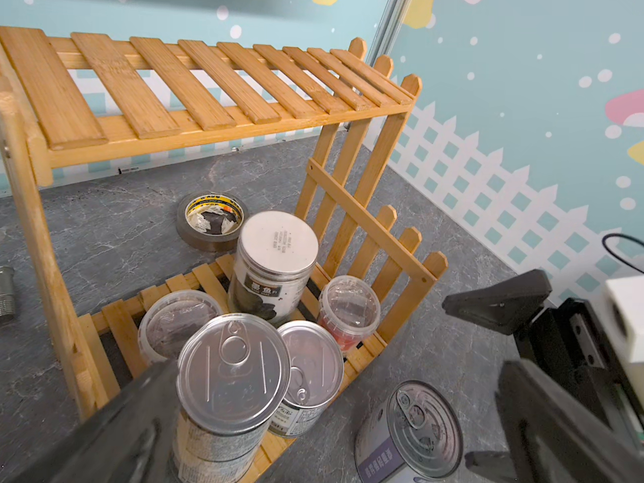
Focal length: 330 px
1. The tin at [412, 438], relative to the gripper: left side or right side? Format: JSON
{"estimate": "right"}
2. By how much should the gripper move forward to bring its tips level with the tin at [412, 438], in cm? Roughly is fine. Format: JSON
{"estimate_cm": 11}
